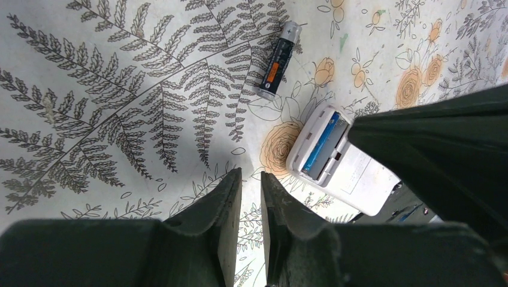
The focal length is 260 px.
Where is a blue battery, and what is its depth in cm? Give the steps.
Location: (333, 119)
Opposite edges: (304, 172), (338, 113)
Size in pixels = √((338 - 304)² + (172 - 113)²) = 68 px
Actual size ≈ 4.4 cm
Distance from the camera = focal length · actual size / size in pixels = 260 · 4.4 / 68 = 16.8 cm
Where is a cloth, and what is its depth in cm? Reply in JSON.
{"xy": [135, 116], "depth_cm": 11.3}
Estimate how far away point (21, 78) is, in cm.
8.9
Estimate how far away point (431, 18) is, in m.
0.217
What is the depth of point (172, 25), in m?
0.110
